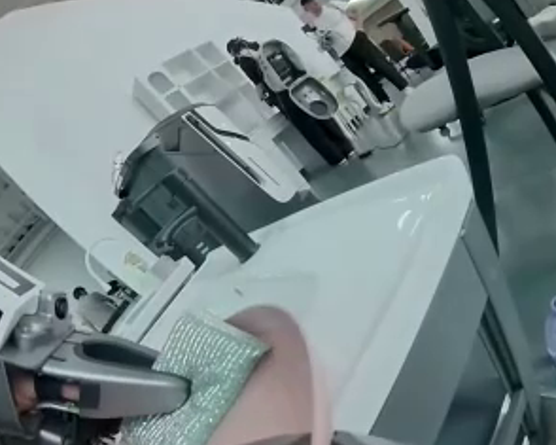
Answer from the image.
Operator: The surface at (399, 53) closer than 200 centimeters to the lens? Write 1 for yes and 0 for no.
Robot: 0
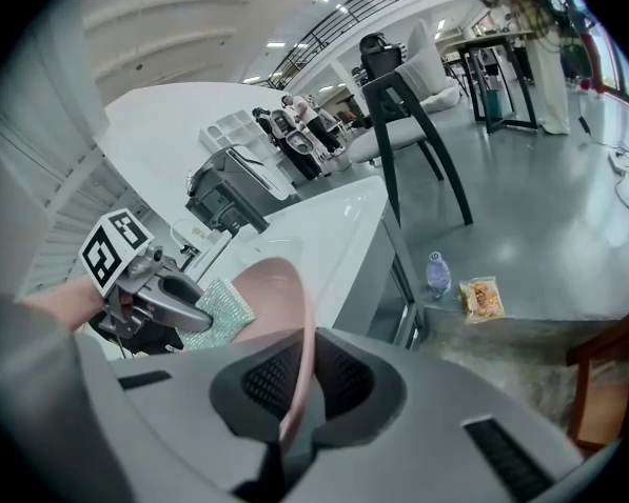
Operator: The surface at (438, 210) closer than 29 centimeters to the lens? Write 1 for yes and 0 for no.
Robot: 0
